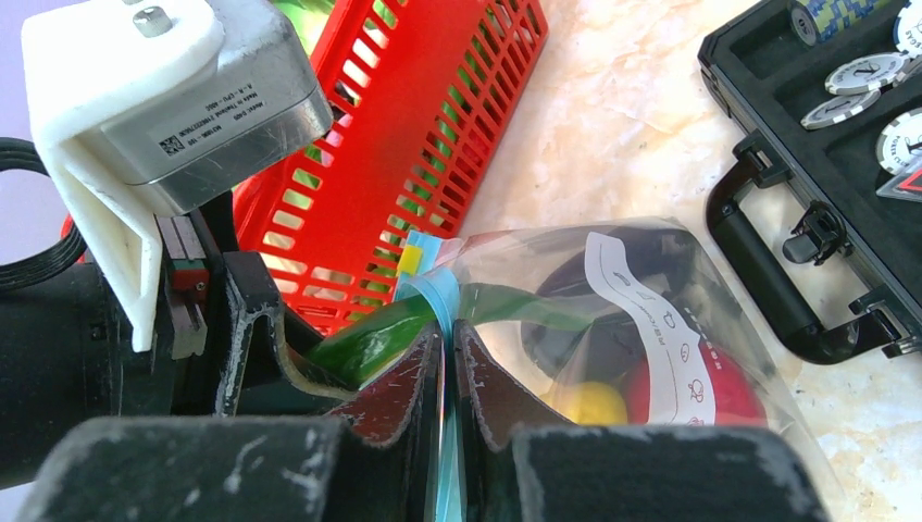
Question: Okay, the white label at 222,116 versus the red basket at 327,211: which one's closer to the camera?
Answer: Closer: the white label

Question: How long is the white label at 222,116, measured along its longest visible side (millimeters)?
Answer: Approximately 20 mm.

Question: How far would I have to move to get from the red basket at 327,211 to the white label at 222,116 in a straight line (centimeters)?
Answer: roughly 25.5 cm

